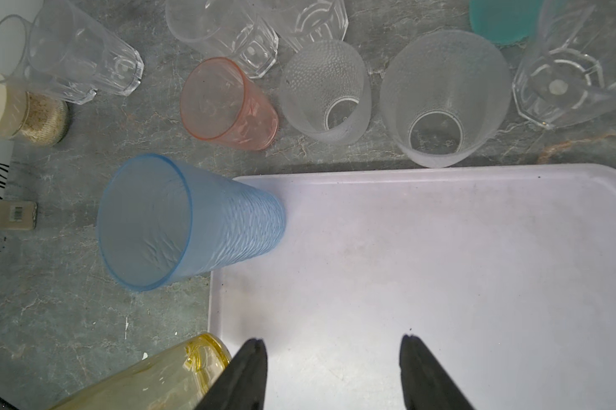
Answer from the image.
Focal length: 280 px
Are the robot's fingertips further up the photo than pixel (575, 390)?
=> yes
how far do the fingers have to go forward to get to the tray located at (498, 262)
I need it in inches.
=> 4.9
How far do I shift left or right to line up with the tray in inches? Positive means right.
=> 5.7
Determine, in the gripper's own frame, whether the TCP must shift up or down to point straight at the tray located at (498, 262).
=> down
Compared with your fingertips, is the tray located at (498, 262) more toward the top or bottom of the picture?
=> top
